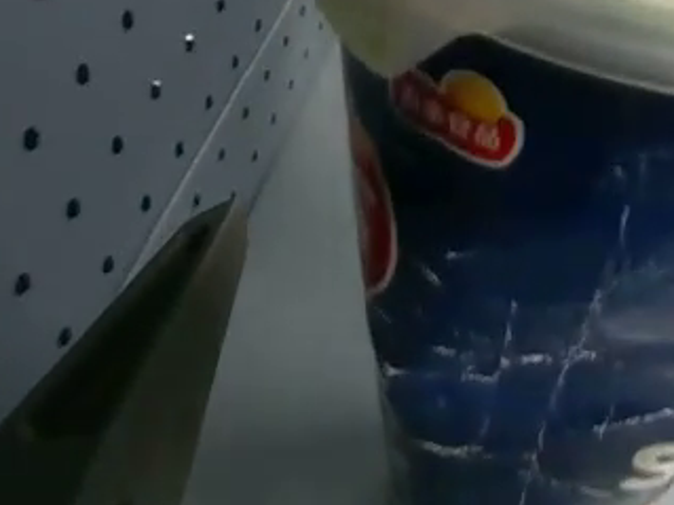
Which one is closer up, the surface at column 110, row 94 or the surface at column 24, row 432? The surface at column 24, row 432.
The surface at column 170, row 55 or the surface at column 229, row 155, which one's closer? The surface at column 170, row 55.
What's the 3D distance the surface at column 260, row 110 to the surface at column 170, row 55? Round it. About 3 inches.
How far does the surface at column 148, row 296 lie from the point of view of this shot? Round it. About 4 inches.
Say the depth of the surface at column 260, row 110. Round it. About 13 inches.
Estimate the camera's range to the surface at column 45, row 501. Round it. About 3 inches.
